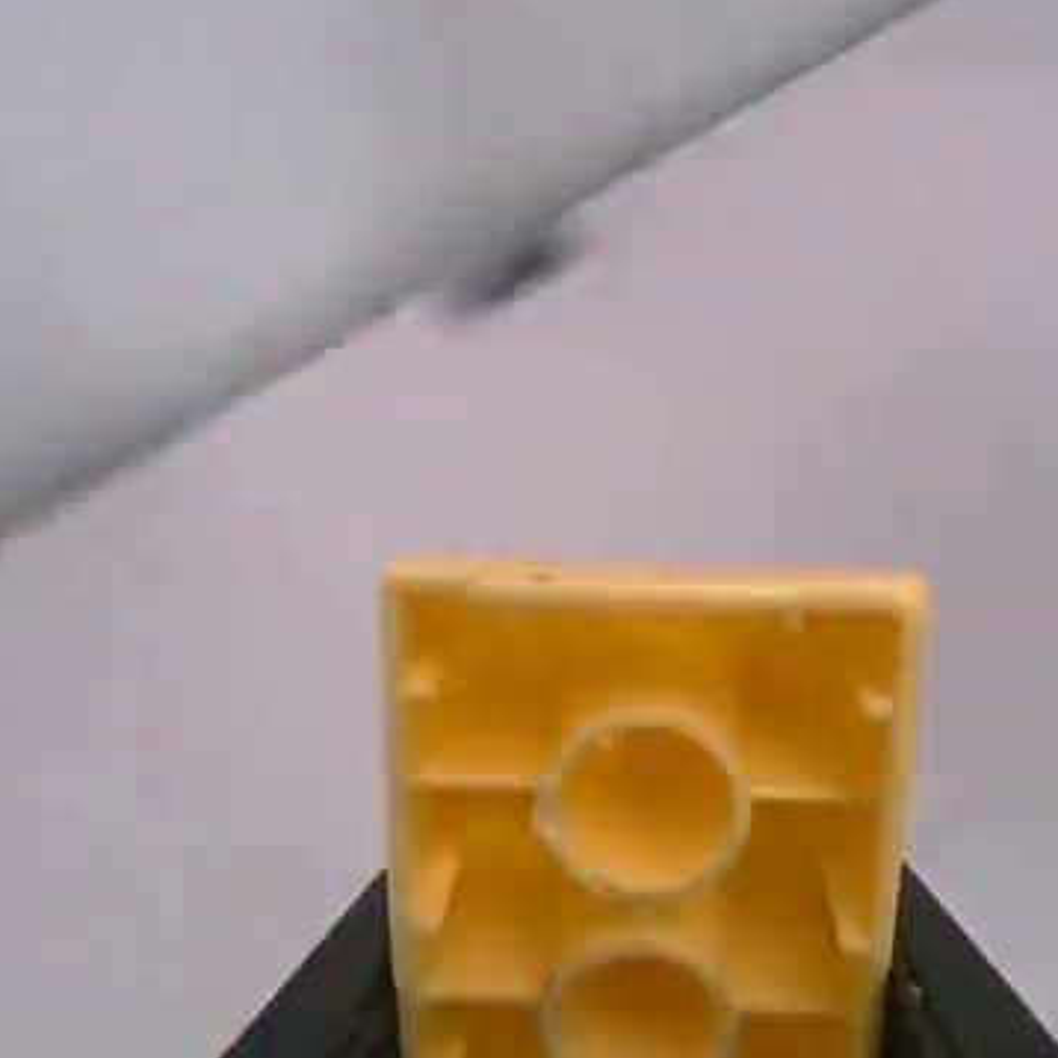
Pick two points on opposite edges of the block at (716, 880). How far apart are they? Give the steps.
Actual size ≈ 3.3 cm
Edges: (391, 880), (896, 880)
Size in pixels = 896 - 391 = 505 px
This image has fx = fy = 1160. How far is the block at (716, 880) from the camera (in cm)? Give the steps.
Depth = focal length × actual size / size in pixels = 1160 × 3.3 / 505 = 7.6 cm
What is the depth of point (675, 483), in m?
0.44
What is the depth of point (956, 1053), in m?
0.06
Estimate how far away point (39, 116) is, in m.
0.38
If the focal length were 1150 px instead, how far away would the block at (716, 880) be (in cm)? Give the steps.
Depth = focal length × actual size / size in pixels = 1150 × 3.3 / 505 = 7.5 cm
